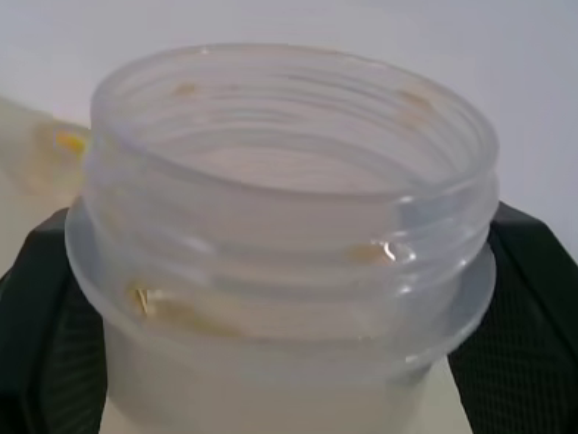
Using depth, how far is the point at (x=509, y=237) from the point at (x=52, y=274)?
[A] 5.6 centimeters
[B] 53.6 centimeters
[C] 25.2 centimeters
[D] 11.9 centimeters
A
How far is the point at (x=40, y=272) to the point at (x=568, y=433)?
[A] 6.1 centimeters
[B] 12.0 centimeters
A
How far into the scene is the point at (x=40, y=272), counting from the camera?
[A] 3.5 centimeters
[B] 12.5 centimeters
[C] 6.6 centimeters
C
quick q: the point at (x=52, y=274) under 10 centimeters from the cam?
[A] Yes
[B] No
A
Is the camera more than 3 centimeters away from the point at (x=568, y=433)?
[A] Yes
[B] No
A
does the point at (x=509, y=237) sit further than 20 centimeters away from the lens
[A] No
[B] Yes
A
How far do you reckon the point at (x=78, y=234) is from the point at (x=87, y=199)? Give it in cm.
0.5 centimeters
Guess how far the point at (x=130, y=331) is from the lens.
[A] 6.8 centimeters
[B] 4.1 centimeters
A
